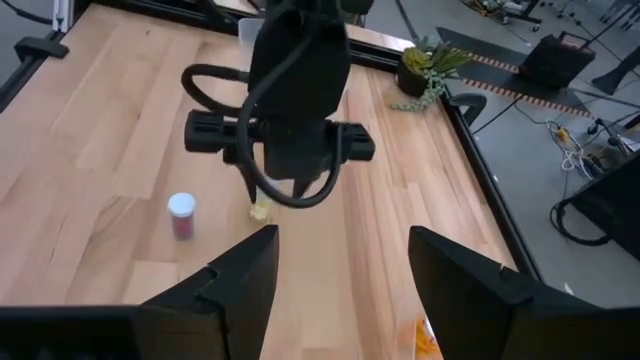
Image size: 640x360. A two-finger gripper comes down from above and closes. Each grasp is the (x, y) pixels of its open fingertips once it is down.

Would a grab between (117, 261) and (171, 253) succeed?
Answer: No

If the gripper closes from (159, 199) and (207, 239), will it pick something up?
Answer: Yes

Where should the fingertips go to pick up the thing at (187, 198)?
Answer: [[158, 221], [205, 216]]

